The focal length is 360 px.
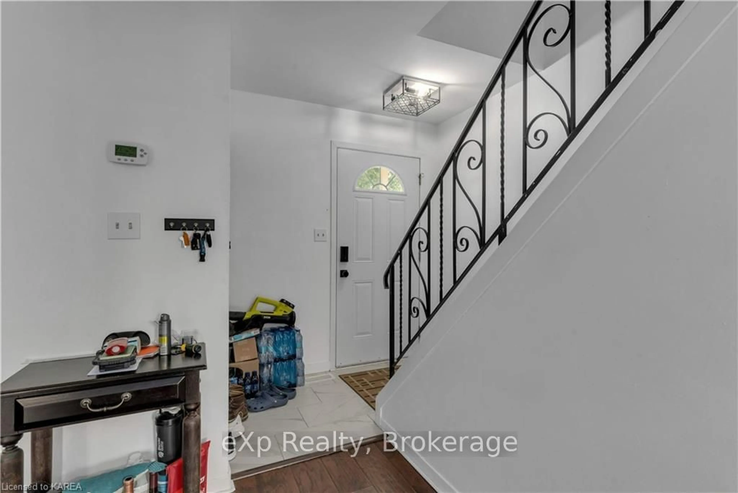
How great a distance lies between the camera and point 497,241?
3064 millimetres

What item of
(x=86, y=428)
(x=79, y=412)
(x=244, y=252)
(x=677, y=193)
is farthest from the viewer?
(x=244, y=252)

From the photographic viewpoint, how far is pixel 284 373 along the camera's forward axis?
2.81 metres

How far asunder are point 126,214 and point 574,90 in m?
1.83

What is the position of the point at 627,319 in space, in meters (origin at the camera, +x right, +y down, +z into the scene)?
(0.71, 0.20, 0.98)

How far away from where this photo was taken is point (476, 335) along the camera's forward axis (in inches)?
59.3

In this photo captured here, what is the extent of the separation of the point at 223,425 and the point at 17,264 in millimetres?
1090

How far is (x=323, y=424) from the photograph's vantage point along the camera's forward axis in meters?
2.32

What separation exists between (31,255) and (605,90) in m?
2.15

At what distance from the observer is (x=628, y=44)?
205cm

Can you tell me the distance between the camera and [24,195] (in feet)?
4.56

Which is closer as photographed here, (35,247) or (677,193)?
(677,193)

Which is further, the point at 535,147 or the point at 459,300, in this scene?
the point at 459,300

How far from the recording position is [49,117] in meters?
1.42

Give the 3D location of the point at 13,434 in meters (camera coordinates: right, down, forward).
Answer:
(-1.17, 0.62, 1.17)

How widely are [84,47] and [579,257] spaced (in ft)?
6.79

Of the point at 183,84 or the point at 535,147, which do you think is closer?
the point at 535,147

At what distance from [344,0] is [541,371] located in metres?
1.94

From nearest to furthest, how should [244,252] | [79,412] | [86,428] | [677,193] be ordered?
[677,193] → [79,412] → [86,428] → [244,252]

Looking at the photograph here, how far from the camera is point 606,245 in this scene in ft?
3.37

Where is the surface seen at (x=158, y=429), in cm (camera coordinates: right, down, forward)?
(-89, 77, 150)

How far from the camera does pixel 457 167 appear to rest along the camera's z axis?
304 cm

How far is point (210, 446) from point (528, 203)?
8.37 ft
